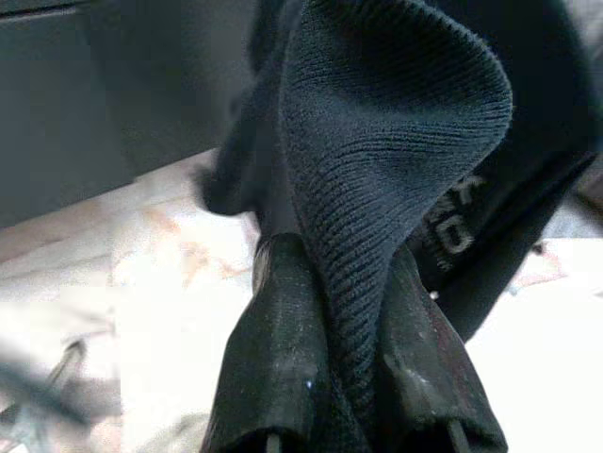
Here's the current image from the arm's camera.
In terms of distance to the camera, between the black garment near column 396, row 142 and the point at column 565, row 399 the larger belongs to the point at column 565, row 399.
In terms of distance to the camera, between the point at column 231, row 247 and the point at column 480, row 75 the larger belongs to the point at column 231, row 247.
In terms of distance to the camera, between the point at column 83, row 358 and the point at column 454, row 133 the larger belongs to the point at column 83, row 358.
In terms of distance to the camera, between the point at column 41, row 248 and the point at column 334, row 75 the larger belongs to the point at column 41, row 248.
Measured in 3D, the distance from the point at column 480, row 75 to the point at column 565, row 399 is 98.3 cm.
